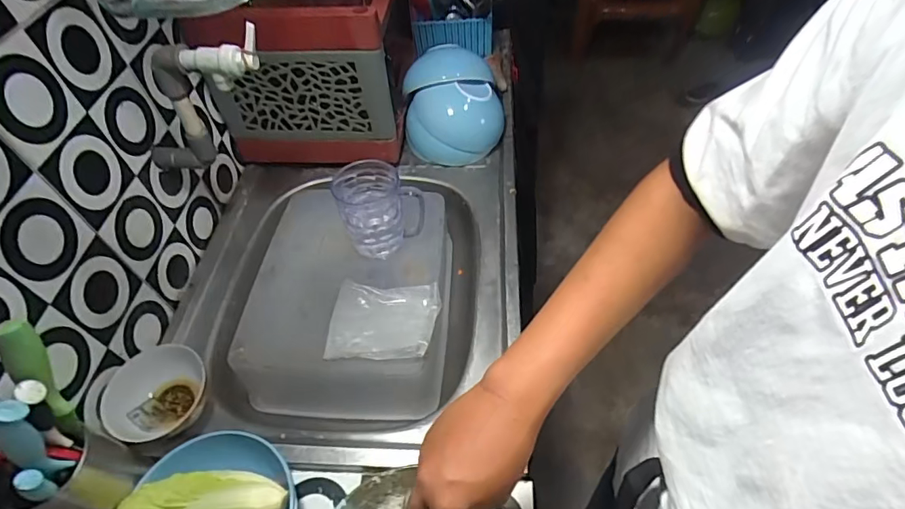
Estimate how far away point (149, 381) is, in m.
0.57
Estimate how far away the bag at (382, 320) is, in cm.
64.4
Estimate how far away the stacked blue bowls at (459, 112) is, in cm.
90.4
